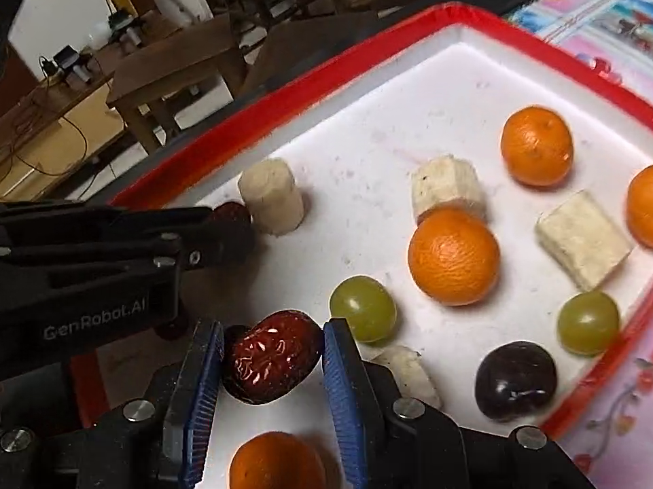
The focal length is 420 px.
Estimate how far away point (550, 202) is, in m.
0.16
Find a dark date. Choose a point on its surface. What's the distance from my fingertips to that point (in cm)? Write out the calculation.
Where the fingertips would meet: pixel (272, 338), depth ~ 12.9 cm
Dark date: pixel (267, 361), depth ~ 11.0 cm
Ahead = object depth - fingertip depth = 11.0 - 12.9 = -1.9 cm
Right of the fingertips ~ -0.2 cm
Down from the fingertips ~ 0.1 cm
Total distance = sqrt(ahead**2 + right**2 + down**2) = sqrt((-1.9)**2 + (-0.2)**2 + 0.1**2) = 1.9 cm
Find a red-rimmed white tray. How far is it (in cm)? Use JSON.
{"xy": [437, 85], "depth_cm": 23.1}
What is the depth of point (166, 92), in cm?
101.0
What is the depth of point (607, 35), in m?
0.21
